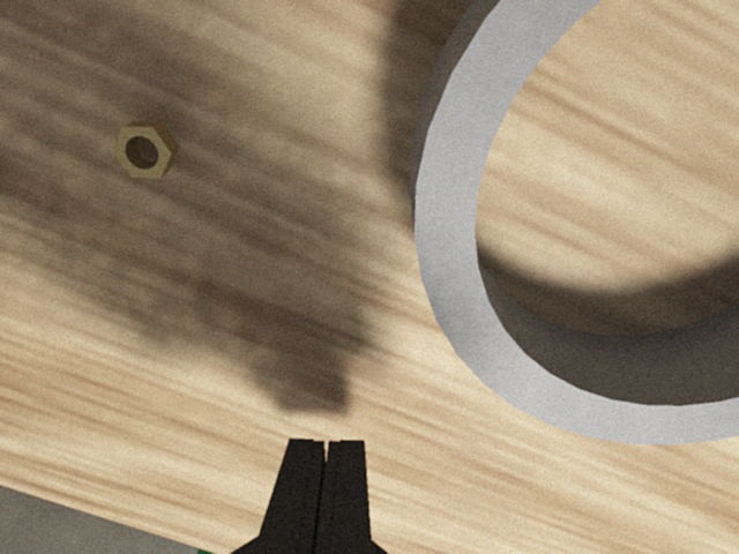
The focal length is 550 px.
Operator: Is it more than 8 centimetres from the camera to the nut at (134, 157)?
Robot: Yes
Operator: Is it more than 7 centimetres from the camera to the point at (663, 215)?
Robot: Yes
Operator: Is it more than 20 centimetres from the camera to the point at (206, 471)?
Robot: No
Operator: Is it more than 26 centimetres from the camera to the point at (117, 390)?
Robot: No
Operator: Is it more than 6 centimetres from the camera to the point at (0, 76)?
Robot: Yes
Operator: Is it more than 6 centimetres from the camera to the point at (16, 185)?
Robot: Yes
